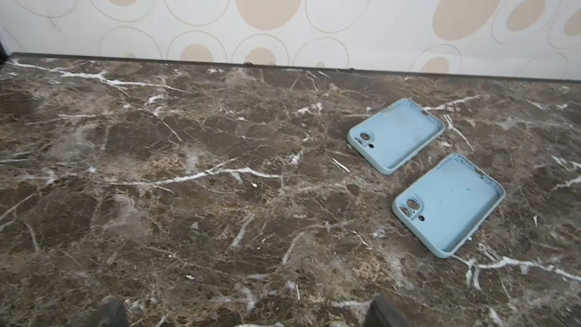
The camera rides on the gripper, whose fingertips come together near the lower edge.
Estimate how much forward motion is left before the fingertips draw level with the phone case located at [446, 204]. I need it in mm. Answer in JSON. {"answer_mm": 242}
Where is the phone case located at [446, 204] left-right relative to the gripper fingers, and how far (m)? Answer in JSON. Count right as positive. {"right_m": 0.248}
